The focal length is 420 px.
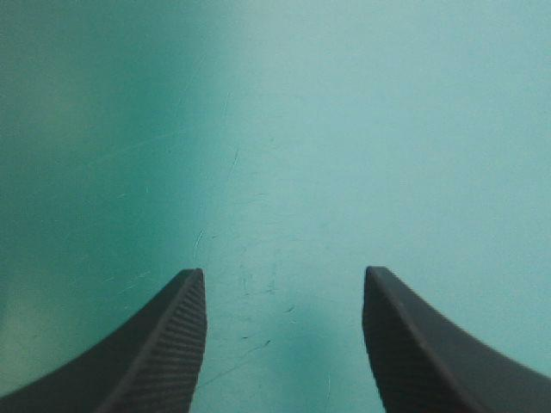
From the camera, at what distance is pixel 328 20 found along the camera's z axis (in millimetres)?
441

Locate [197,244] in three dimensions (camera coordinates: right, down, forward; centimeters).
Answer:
(-6.9, 5.2, 38.2)

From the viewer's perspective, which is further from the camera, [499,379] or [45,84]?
[45,84]

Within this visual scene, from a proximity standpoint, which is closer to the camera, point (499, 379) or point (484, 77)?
point (499, 379)

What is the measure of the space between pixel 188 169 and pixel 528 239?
30.8 cm

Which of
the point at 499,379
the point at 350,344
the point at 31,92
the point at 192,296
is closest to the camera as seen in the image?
the point at 499,379

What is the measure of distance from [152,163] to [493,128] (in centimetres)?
32.2

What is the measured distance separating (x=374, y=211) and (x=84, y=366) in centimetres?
33.2

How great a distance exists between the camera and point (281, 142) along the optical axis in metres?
0.406

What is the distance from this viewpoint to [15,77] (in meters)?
0.438

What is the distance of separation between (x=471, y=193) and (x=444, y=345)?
0.338 m

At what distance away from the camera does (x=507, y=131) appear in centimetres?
39.8

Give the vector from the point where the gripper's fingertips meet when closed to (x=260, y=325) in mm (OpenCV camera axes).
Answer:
(-13, 85, 237)

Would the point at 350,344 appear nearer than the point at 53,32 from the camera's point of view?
Yes

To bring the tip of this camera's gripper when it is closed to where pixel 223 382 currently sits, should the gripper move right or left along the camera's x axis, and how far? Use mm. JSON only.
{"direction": "left", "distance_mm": 43}

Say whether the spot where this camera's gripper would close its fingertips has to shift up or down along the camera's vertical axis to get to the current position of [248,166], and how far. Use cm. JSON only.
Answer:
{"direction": "up", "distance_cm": 5.1}

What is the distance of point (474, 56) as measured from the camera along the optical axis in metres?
0.421

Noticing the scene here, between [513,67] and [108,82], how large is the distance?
40.1 centimetres

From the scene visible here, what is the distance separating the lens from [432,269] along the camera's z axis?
14.41 inches

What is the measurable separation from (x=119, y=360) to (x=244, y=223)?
1.015 feet

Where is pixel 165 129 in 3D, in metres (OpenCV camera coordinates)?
(-0.106, -0.056, 0.415)

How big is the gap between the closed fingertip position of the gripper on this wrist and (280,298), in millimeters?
251

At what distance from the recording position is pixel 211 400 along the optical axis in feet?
1.132

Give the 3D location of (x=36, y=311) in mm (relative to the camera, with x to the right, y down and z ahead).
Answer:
(-206, 109, 371)

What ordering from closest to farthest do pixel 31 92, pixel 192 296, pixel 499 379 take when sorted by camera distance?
pixel 499 379
pixel 192 296
pixel 31 92

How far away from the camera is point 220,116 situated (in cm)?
41.6

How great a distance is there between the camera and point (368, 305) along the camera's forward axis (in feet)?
0.378
